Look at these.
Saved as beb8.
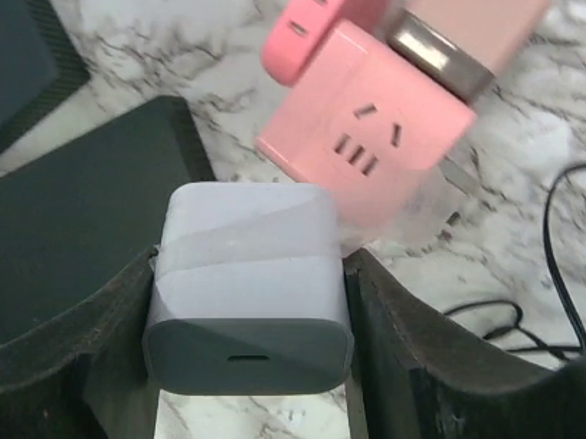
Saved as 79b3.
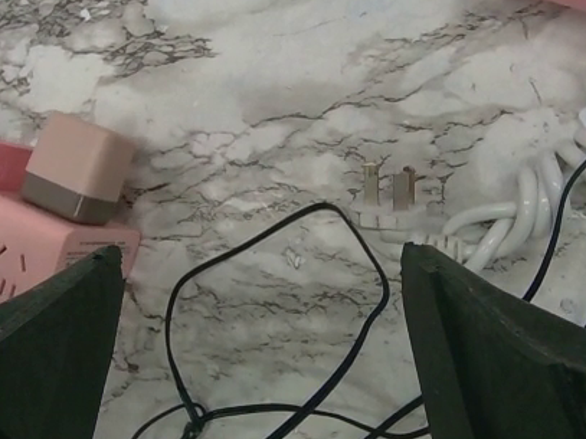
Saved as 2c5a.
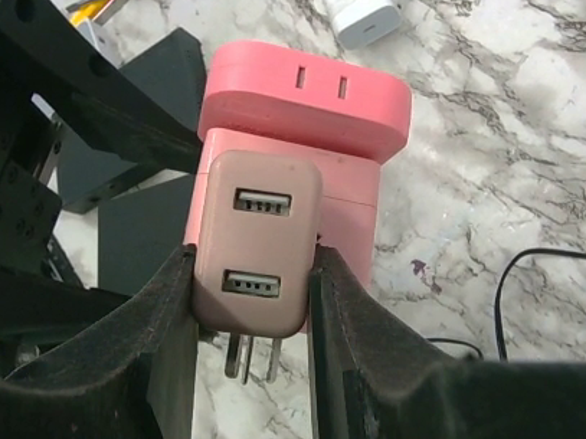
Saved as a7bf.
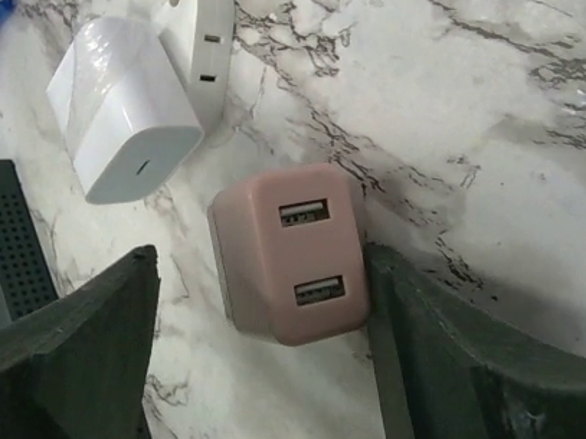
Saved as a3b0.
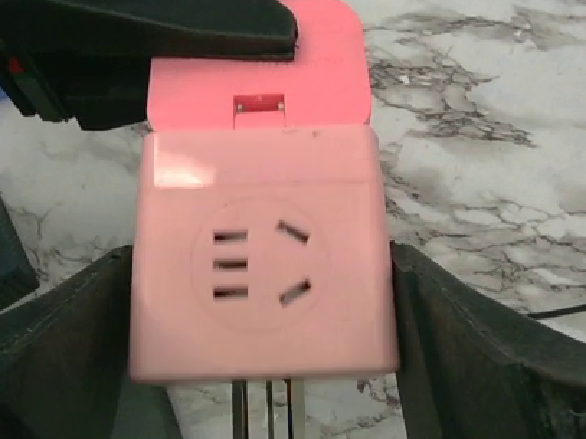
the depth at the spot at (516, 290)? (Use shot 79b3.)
24.4 centimetres
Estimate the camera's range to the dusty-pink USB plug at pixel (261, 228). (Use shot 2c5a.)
12.4 centimetres
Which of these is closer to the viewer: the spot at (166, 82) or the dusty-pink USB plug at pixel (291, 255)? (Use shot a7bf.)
the dusty-pink USB plug at pixel (291, 255)
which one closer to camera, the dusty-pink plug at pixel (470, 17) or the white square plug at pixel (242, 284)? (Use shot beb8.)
the white square plug
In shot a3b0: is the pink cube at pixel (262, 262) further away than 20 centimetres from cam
no
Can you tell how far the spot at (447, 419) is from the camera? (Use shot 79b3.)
11.6 centimetres
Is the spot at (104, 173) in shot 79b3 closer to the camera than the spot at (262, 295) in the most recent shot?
no
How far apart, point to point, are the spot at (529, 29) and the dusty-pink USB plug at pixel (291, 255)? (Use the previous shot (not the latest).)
7.3 centimetres
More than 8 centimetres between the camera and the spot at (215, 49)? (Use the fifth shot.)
yes
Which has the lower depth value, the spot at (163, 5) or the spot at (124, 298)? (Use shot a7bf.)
the spot at (124, 298)
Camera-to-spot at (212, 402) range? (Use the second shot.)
28.2 centimetres
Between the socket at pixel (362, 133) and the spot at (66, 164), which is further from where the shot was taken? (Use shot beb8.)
the spot at (66, 164)
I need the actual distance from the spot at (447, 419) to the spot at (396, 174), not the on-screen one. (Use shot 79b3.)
15.1 centimetres
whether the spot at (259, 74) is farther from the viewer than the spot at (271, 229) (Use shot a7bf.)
yes
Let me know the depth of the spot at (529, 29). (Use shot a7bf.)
12.2 centimetres
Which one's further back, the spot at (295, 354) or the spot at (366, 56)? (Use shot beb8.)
the spot at (366, 56)
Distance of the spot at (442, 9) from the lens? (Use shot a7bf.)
13.4 centimetres
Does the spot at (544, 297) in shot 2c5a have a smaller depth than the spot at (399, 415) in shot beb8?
no
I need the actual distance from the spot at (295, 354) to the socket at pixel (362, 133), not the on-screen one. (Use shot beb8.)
10.6 centimetres
